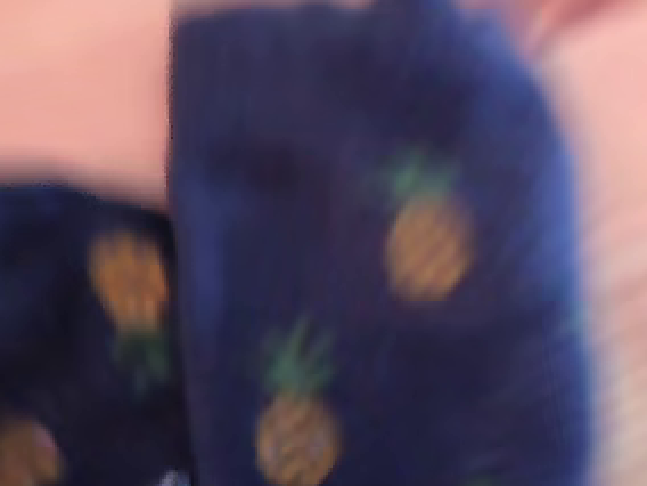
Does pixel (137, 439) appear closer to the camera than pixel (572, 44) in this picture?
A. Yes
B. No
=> A
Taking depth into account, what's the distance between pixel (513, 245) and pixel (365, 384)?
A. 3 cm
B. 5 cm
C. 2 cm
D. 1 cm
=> A
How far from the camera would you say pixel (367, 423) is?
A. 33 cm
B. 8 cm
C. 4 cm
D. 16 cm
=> D
